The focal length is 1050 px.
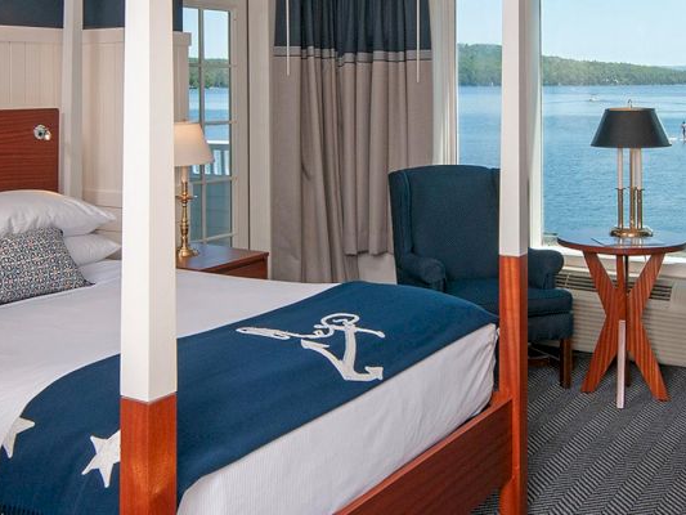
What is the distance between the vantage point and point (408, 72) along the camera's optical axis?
554 centimetres

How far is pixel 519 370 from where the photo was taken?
3.23 metres

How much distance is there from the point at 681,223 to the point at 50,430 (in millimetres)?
3834

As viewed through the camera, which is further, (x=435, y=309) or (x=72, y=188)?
(x=72, y=188)

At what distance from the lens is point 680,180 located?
522 centimetres

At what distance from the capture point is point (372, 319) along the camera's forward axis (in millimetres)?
3046

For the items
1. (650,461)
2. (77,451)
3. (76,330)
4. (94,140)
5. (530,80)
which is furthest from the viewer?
(530,80)

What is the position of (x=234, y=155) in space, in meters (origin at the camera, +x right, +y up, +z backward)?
(-0.57, 0.54, -5.59)

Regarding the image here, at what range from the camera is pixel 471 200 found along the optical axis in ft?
16.7

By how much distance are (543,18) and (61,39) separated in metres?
2.48

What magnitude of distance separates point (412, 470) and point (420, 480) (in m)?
0.06

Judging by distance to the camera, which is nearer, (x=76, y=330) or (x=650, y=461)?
(x=76, y=330)

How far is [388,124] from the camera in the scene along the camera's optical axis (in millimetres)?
5685

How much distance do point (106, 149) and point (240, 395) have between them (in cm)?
251

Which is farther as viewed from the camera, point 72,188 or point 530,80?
point 530,80

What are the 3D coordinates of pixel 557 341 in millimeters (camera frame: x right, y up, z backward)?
(1083, -425, -5298)

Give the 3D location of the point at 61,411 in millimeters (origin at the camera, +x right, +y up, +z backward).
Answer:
(-599, -327, -2249)

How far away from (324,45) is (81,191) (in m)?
1.79

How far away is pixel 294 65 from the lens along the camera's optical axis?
219 inches

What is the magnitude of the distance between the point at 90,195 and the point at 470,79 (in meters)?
2.20

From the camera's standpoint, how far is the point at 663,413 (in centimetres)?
442

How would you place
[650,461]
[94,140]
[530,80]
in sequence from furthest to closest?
[530,80]
[94,140]
[650,461]

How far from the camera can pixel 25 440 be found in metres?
2.23
